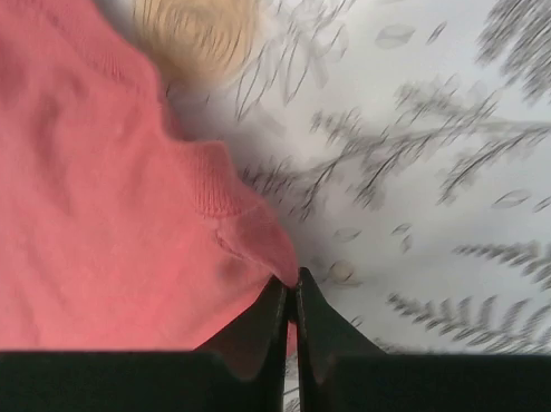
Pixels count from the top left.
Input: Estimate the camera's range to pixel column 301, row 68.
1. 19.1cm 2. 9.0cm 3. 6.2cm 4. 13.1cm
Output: 4. 13.1cm
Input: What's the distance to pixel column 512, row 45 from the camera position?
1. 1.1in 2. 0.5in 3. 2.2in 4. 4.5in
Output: 4. 4.5in
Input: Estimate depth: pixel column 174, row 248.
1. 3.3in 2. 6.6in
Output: 2. 6.6in
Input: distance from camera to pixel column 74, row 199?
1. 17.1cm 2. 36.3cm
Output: 1. 17.1cm
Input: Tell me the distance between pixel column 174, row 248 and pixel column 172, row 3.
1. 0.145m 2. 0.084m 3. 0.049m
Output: 2. 0.084m
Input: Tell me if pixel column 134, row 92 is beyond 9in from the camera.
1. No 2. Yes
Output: 1. No
